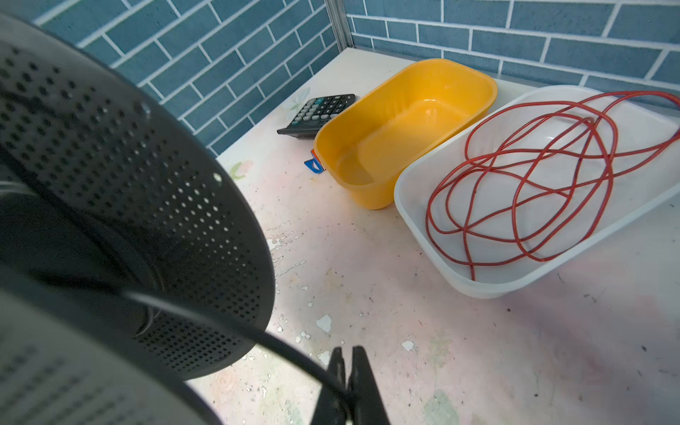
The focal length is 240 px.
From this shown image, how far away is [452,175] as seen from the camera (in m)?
0.326

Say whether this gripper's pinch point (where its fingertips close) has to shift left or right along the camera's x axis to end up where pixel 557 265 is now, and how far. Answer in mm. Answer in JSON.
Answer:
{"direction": "right", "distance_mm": 168}

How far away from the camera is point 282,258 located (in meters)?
0.364

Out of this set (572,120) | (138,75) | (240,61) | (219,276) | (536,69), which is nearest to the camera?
(219,276)

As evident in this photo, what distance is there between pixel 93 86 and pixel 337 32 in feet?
2.438

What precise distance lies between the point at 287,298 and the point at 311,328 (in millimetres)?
56

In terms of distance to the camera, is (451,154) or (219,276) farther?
(451,154)

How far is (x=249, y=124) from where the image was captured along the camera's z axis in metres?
0.647

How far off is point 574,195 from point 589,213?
2.7cm

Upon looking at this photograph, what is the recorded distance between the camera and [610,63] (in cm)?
32.4

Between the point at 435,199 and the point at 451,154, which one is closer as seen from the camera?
the point at 451,154

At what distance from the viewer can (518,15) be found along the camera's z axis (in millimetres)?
364

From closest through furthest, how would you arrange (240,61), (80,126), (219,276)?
(80,126) → (219,276) → (240,61)

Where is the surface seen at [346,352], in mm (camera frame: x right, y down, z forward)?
(1, 137, 270)

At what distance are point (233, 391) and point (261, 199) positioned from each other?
28.1 centimetres

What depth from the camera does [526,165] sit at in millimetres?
308

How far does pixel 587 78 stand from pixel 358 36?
0.521m

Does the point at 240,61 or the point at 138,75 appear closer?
the point at 138,75

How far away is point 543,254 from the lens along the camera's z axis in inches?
9.66

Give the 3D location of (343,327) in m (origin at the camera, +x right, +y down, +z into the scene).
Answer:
(-0.003, 0.116, 0.284)

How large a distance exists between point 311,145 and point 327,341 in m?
0.344

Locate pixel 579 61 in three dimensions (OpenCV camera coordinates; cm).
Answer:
(33.7, -22.0, 34.6)

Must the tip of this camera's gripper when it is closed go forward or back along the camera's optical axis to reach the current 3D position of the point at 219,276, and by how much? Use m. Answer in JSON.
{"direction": "forward", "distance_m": 0.018}

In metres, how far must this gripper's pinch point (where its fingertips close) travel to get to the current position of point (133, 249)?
0.098

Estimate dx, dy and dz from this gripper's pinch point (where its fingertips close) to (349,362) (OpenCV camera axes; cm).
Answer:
(0.4, 8.6, 15.5)

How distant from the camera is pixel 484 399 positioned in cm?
21.4

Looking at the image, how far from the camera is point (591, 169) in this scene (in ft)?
0.882
